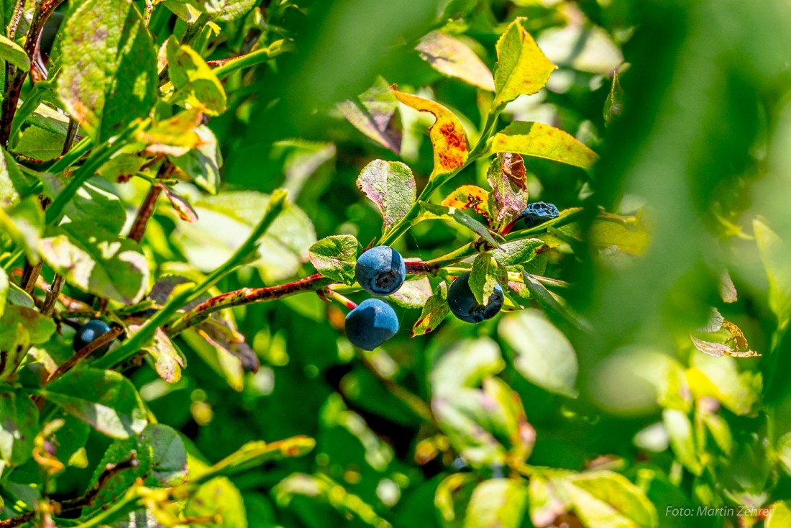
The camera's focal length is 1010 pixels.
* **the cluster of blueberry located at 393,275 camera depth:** 142 millimeters
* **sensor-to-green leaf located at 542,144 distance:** 135 millimeters
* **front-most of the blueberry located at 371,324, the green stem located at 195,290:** the green stem
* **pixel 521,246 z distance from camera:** 139 millimeters
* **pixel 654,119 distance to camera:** 89 millimeters
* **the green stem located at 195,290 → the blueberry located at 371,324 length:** 41 millimeters
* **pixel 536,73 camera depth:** 127 millimeters
